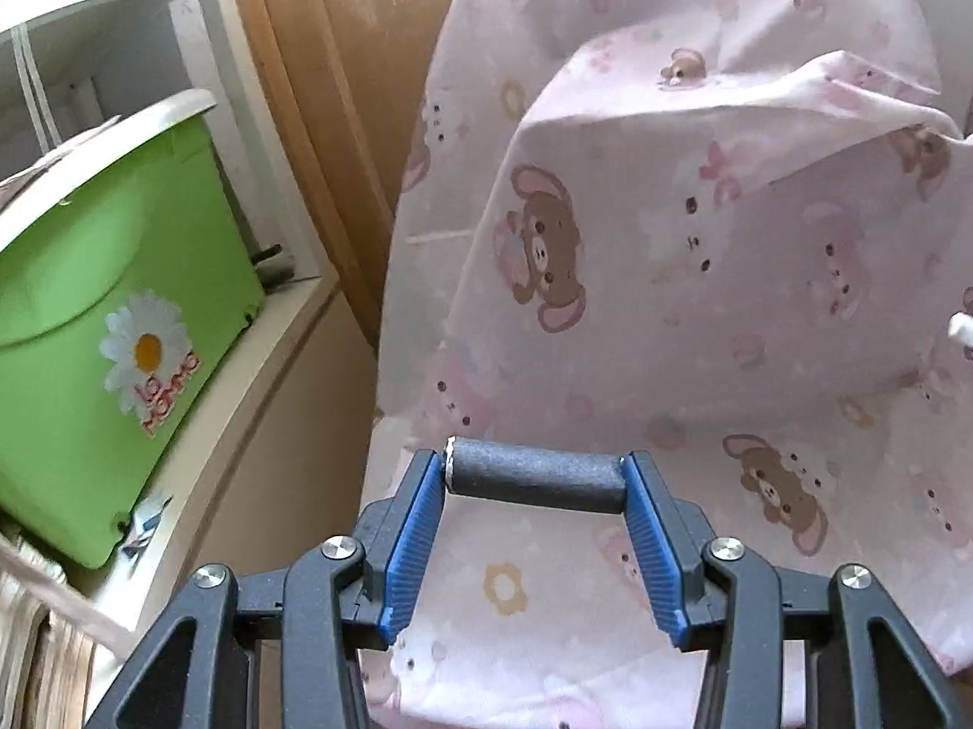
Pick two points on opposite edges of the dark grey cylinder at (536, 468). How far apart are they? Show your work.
True size ≈ 1.6 cm
Edges: (532, 506), (539, 448)
Apparent size = sqrt((539 - 532)^2 + (506 - 448)^2) = 58 px
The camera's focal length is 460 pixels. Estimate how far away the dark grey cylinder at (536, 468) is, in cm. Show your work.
Depth = focal length * true size / apparent size = 460 * 1.6 / 58 = 12.7 cm
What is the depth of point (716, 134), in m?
0.181
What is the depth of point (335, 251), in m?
0.669
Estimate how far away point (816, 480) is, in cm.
24.0
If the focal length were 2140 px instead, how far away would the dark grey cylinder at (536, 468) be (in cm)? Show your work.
Depth = focal length * true size / apparent size = 2140 * 1.6 / 58 = 59.0 cm
